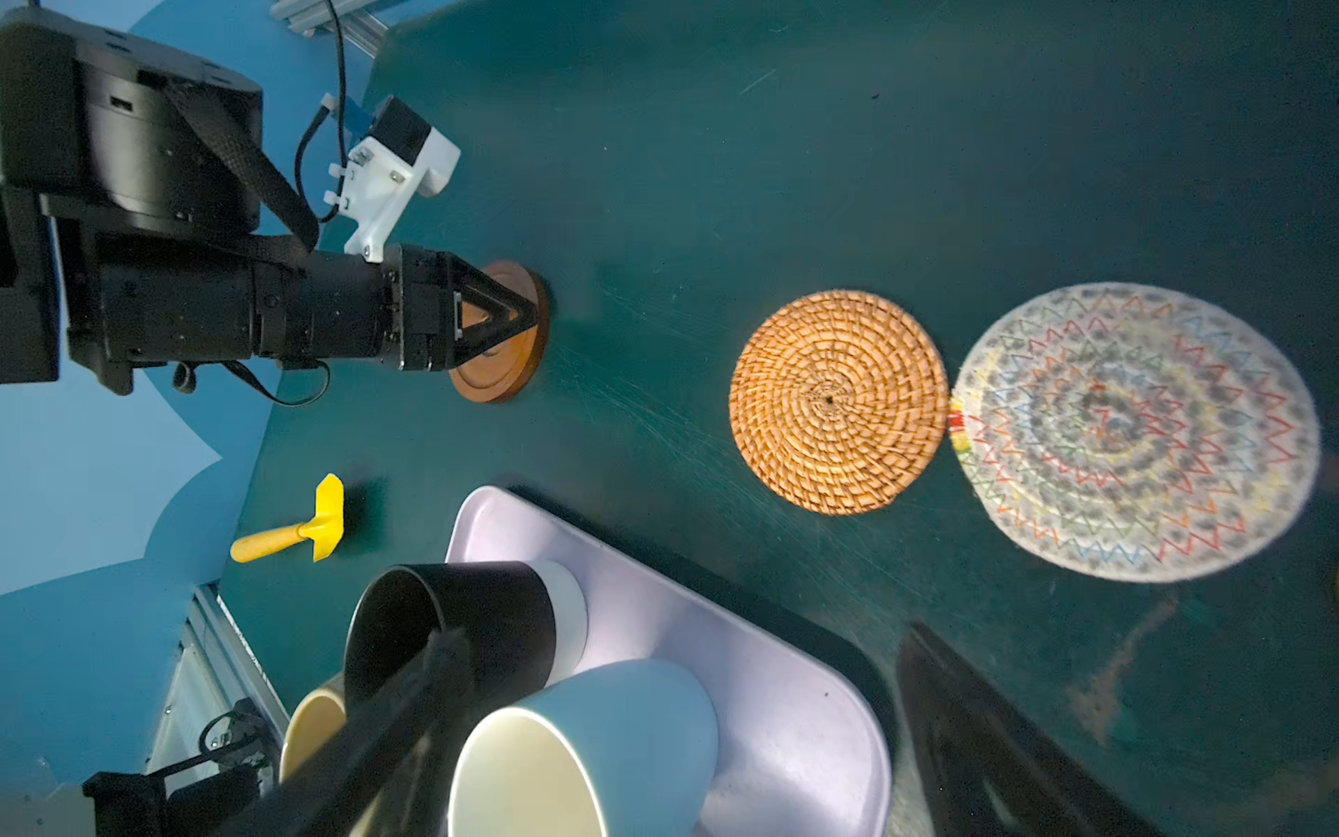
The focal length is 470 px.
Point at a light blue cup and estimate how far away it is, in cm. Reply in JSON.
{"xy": [593, 759], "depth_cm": 16.6}
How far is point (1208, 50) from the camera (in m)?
0.189
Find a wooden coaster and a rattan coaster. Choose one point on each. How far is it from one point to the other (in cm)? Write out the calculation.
Wooden coaster: at (490, 379), depth ≈ 36.5 cm
Rattan coaster: at (839, 388), depth ≈ 23.8 cm
Difference across the image ≈ 22.6 cm
Depth difference = 36.5 - 23.8 = 12.7 cm
Distance = √(difference across the image² + depth difference²) = √(22.6² + 12.7²) = 25.9 cm
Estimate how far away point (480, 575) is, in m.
0.251
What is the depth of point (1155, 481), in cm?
17.2
